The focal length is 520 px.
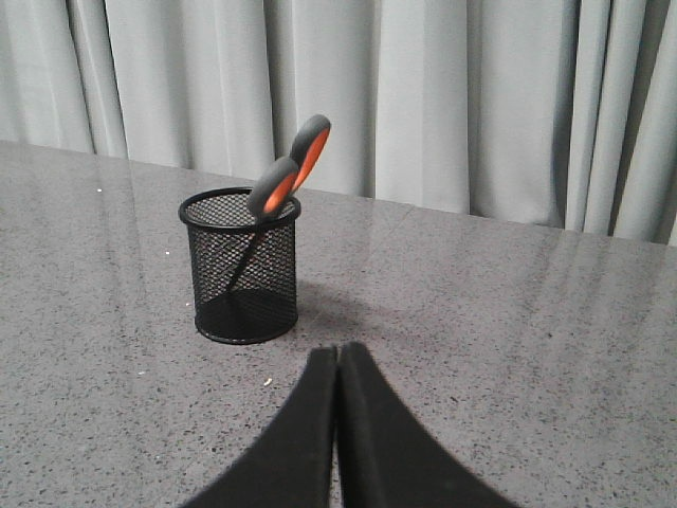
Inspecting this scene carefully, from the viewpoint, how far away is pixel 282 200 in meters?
0.328

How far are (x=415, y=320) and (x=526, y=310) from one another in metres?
0.100

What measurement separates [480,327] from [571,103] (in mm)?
330

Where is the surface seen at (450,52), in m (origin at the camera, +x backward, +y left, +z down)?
(-0.595, -0.123, -0.217)

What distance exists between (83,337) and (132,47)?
0.526 m

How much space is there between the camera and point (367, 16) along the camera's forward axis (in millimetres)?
648

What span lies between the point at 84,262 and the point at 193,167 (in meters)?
0.359

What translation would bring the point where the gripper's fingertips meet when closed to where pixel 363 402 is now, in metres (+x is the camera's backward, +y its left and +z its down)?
(0.031, -0.003, -0.005)

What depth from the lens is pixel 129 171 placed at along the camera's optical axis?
30.75 inches

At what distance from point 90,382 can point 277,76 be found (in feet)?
1.646

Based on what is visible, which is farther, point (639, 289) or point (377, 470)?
point (639, 289)

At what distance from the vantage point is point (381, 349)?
386 millimetres

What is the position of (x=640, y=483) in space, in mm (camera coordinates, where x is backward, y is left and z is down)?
(-282, -161, 130)

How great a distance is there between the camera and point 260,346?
38.5 centimetres

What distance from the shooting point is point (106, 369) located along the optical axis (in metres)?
0.357

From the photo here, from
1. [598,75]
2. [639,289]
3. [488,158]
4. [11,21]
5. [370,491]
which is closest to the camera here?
[370,491]

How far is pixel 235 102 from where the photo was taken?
0.725 metres

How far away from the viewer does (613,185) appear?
601 mm

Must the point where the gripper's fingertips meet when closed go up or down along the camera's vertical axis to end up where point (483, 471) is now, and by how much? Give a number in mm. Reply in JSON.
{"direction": "down", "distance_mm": 93}

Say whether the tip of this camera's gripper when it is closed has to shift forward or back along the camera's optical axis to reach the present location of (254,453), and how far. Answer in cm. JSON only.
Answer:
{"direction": "back", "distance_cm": 4.5}

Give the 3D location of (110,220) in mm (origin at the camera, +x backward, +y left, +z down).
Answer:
(-606, 269, -26)

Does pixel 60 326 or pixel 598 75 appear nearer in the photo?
pixel 60 326

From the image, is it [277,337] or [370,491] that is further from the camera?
[277,337]

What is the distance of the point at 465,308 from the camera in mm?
445

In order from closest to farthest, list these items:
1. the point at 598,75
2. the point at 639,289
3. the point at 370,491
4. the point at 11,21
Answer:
the point at 370,491
the point at 639,289
the point at 598,75
the point at 11,21

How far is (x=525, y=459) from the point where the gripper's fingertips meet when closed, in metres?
0.224

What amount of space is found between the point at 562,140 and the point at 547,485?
0.448 metres
